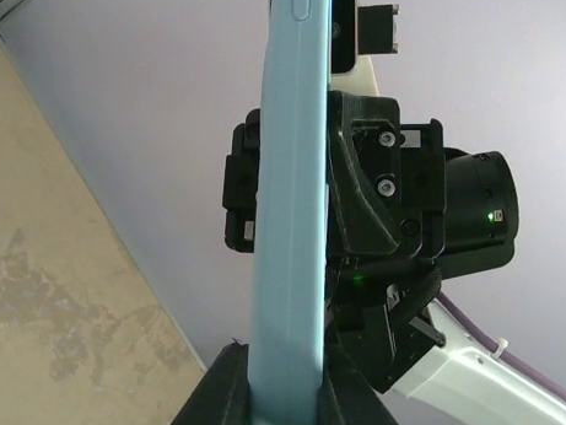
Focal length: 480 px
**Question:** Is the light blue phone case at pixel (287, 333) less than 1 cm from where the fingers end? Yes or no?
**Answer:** no

